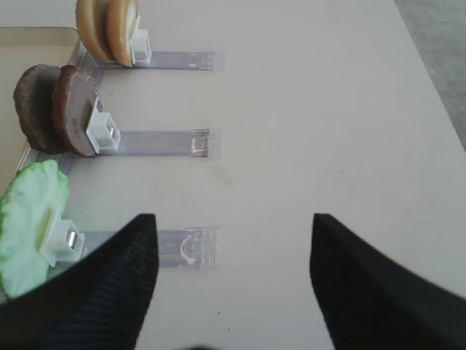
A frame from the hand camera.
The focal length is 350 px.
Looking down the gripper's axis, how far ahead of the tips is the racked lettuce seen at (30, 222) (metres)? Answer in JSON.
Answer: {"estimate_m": 0.134}
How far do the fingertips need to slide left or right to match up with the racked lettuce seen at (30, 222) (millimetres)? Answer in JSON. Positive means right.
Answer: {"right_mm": -155}
